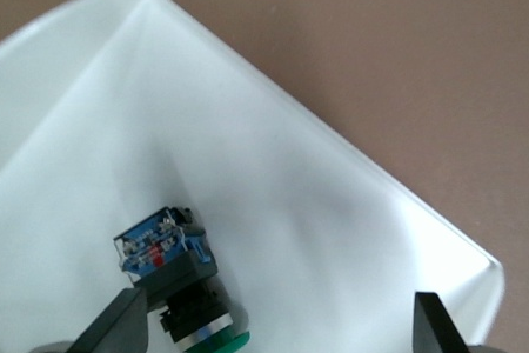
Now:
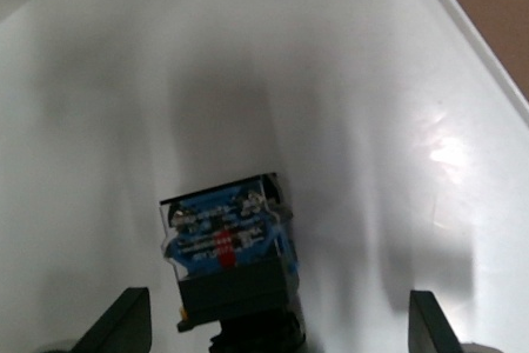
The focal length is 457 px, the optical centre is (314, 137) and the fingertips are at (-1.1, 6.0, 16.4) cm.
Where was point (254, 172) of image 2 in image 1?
[163, 205]
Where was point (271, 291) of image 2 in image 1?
[187, 272]
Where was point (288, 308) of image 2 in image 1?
[203, 283]
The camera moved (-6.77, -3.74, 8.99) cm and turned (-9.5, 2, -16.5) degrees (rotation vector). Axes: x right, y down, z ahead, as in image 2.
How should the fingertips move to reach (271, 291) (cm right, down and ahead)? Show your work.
Match in image 1: (187, 272)
Lens distortion: small
With the camera's turn undone = (187, 272) rotated by (9.5, -2, 16.5) degrees = (152, 152)
Parallax in y = 152 - 291 = -139 px
Pixels from centre = 152 - 137 = 15 px
Depth = (focal length * move down - pixels from centre * move ahead) / parallax = (457 * (-3.74) - 15 * 8.99) / (-139) = (-1709.18 - 134.85) / (-139) = -1844.03 / (-139) = 13.3 cm
Right of the camera = (x - centre x) * depth / focal length = (271 - 314) * 13.3 / 457 = -1.3 cm
Down from the camera = (y - centre y) * depth / focal length = (291 - 137) * 13.3 / 457 = 4.5 cm
From the fingertips = (right, down, depth) - fingertips = (-1.3, 4.5, 13.3) - (-1.1, 6.0, 16.4) = (-0.2, -1.5, -3.1) cm
Between the fingers? no
